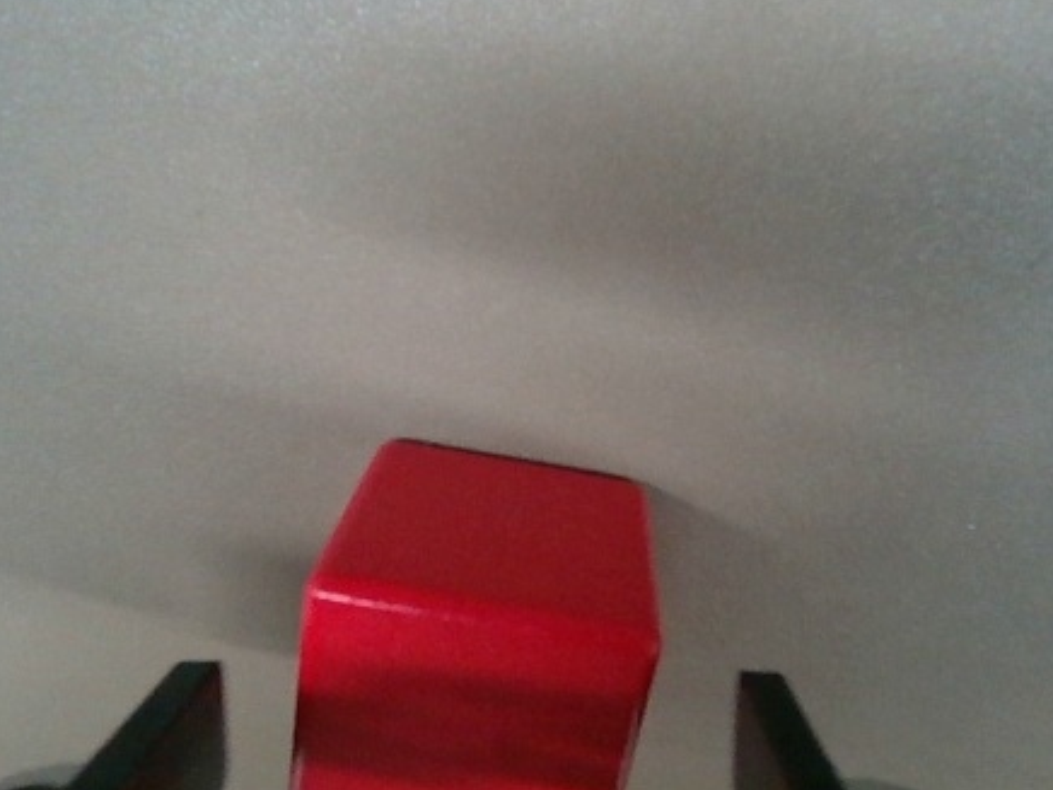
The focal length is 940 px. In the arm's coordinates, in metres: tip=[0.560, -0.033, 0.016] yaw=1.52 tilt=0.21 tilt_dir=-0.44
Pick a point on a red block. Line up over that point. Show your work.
Red block: at (476, 665)
Where the gripper would land: (479, 734)
Offset right in the image: about 0.005 m
Offset up in the image: about 0.033 m
Image right, in the arm's axes = (cos(yaw), sin(yaw)) = (cos(1.52), sin(1.52)) = (0.051, 0.999)
Image up, in the arm's axes = (-sin(yaw), cos(yaw)) = (-0.999, 0.051)
Move = offset right * image right + offset up * image up = 0.005 * (0.051, 0.999) + 0.033 * (-0.999, 0.051) = (-0.033, 0.007) m
Goal = tip + move = (0.560, -0.033) + (-0.033, 0.007) = (0.527, -0.026) m
Distance to move = sqrt((-0.033)^2 + 0.007^2) = 0.034 m
Lined up already (within 0.02 m)? 0.034 >= 0.02, so no
